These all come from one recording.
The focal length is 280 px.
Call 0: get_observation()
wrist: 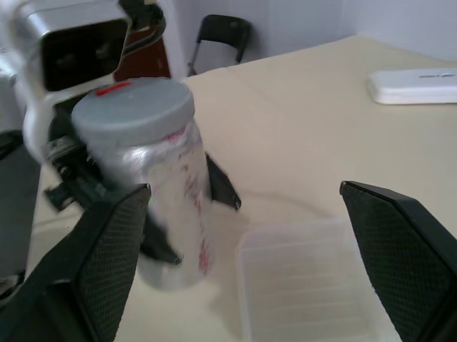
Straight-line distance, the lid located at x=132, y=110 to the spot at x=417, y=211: 4.1 in.
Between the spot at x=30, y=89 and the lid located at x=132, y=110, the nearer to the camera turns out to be the lid located at x=132, y=110.
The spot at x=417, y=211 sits 2.7 in from the camera.
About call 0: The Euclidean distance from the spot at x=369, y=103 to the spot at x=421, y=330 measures 19.9 in.
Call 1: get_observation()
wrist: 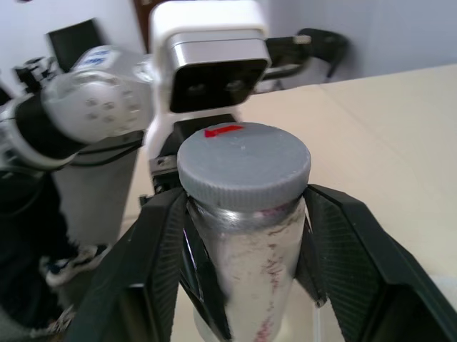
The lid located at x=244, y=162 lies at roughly 3.6 in from the camera.
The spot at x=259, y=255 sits 3.8 in from the camera.
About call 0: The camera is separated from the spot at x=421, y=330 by 2.4 in.
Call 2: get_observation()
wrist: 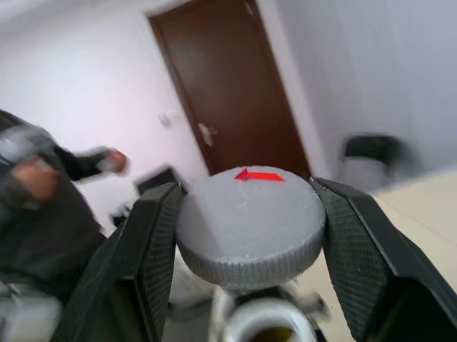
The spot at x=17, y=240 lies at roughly 32.6 in from the camera.
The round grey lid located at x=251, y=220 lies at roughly 3.4 in from the camera.
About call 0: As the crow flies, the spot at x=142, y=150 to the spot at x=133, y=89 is 1.5 in.
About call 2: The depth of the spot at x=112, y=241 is 2.6 in.
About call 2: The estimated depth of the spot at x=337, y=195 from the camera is 3.3 in.
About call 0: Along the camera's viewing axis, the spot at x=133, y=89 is 5.3 in out.
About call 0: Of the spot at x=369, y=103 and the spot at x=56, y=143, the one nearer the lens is the spot at x=56, y=143.
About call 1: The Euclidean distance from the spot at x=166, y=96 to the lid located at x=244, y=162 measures 2.3 in.
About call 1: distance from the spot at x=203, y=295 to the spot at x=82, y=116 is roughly 6.3 in
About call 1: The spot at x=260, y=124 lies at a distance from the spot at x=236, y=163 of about 1.4 in.
